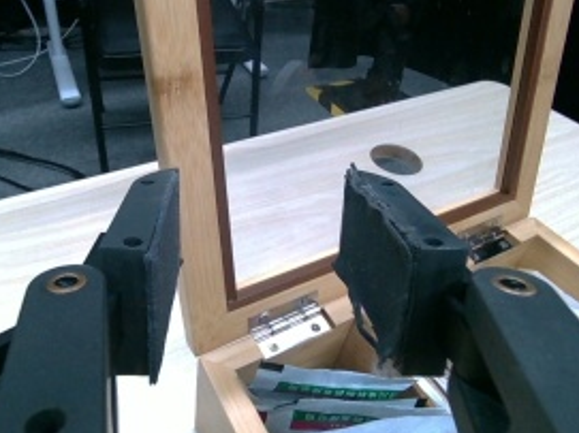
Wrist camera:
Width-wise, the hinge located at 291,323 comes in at 1.8 cm.
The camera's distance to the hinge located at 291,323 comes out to 21.9 cm.
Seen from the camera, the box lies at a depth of 20.3 cm.
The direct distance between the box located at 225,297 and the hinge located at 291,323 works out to 3.9 cm.
